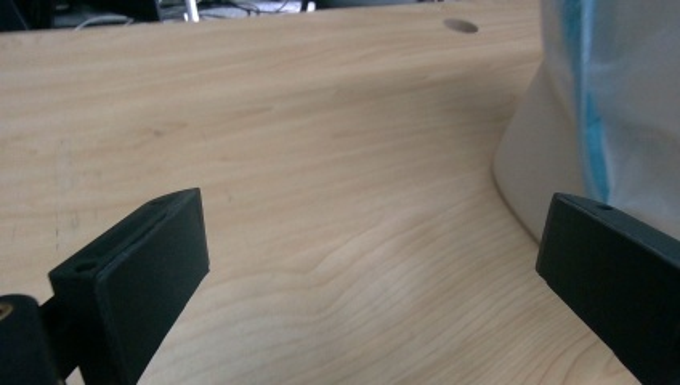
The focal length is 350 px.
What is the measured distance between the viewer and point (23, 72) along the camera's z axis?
0.30 metres

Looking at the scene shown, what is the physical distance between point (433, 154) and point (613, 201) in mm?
134

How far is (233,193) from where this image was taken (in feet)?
0.77

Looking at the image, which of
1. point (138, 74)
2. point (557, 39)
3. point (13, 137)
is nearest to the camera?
point (557, 39)

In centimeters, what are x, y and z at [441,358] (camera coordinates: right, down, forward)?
(5.2, 8.5, 17.7)

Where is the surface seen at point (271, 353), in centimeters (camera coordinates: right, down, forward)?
(-3.4, 7.9, 17.1)

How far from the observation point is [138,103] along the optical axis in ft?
0.96

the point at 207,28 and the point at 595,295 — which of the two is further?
the point at 207,28

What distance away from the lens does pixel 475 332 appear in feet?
0.61

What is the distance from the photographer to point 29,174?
0.23 meters

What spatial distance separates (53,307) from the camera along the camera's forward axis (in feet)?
0.18

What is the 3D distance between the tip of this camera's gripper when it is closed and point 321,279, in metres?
0.10

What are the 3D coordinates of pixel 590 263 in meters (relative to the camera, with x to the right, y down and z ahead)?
(0.053, 0.015, 0.073)

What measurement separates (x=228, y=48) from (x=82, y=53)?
5.40 inches

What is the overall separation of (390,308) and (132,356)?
0.15 m

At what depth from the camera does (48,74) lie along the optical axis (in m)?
0.31

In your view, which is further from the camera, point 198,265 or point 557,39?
point 557,39

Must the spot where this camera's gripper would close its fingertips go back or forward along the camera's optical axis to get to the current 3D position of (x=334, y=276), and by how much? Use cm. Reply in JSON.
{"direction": "forward", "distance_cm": 8.9}

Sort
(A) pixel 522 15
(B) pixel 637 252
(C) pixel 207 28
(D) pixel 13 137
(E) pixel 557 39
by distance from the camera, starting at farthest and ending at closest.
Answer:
1. (A) pixel 522 15
2. (C) pixel 207 28
3. (D) pixel 13 137
4. (E) pixel 557 39
5. (B) pixel 637 252

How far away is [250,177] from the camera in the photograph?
0.25m

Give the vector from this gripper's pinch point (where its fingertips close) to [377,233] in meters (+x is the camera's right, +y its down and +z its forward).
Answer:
(0.015, 0.019, 0.112)

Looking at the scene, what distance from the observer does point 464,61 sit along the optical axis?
0.40 metres

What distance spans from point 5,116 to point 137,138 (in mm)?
105

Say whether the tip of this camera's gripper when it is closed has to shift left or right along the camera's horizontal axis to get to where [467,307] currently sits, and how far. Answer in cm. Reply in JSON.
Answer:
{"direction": "right", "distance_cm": 6.3}

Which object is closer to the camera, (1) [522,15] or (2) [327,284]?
(2) [327,284]

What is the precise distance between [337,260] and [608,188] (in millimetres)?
145

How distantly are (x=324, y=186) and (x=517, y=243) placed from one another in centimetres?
13.5
